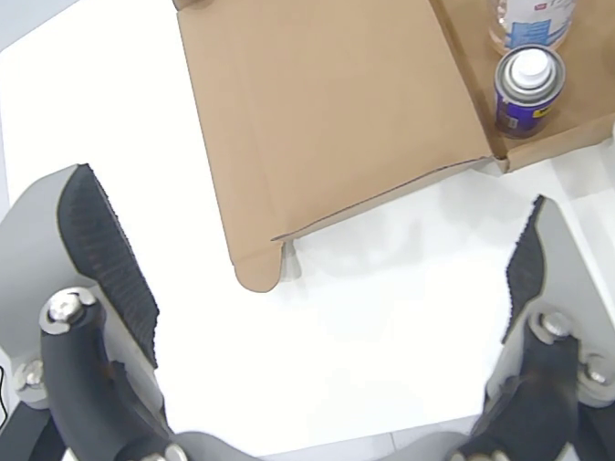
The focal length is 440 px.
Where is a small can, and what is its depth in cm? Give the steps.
Location: (529, 78)
Endpoints: (495, 91), (560, 91)
Span in pixels = 560 - 495 = 65 px
Actual span: about 4.1 cm
Distance = focal length * actual span / span in pixels = 440 * 4.1 / 65 = 27.8 cm
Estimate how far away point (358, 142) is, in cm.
38.0
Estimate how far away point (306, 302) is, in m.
0.42
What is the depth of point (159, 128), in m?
0.51
